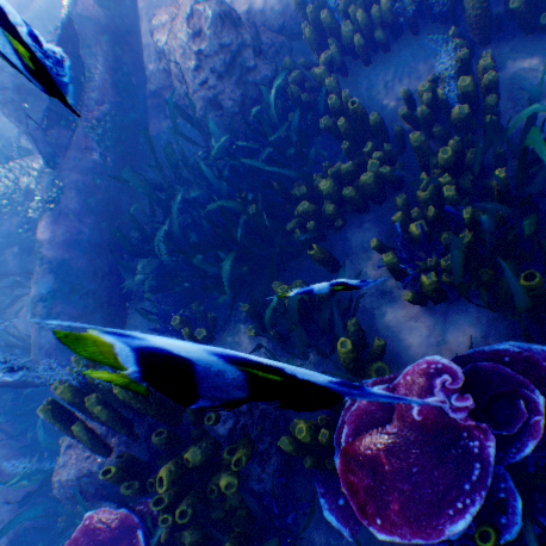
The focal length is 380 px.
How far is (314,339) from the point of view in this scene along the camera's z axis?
4.13 m

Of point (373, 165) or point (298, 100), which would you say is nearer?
point (373, 165)

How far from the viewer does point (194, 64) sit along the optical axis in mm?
5774

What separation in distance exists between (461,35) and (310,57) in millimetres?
2401

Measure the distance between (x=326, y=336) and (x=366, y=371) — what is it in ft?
2.71

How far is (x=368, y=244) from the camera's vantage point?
14.4 feet

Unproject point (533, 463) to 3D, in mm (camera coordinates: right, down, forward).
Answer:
(1761, 1284, 2295)

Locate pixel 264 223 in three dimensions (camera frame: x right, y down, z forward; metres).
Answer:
(-0.08, -0.58, 4.72)

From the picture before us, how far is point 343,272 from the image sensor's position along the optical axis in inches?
157

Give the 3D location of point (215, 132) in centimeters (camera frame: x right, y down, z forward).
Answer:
(-79, -199, 584)

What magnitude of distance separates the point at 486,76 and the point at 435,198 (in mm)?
1329

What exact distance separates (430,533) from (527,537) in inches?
24.9

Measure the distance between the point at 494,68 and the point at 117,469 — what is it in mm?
5152

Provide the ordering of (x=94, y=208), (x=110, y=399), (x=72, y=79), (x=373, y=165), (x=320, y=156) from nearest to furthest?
(x=72, y=79)
(x=110, y=399)
(x=373, y=165)
(x=320, y=156)
(x=94, y=208)

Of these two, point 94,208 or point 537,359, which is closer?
point 537,359

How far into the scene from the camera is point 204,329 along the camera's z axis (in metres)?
4.78

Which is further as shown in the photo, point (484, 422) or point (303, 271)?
point (303, 271)

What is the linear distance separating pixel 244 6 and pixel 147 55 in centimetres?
324

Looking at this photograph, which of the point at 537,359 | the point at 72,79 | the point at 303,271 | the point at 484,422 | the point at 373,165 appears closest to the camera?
the point at 72,79

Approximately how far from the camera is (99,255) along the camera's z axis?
20.5ft

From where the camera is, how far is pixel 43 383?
5.99m

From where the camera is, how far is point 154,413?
324 cm

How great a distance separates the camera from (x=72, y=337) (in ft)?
2.22
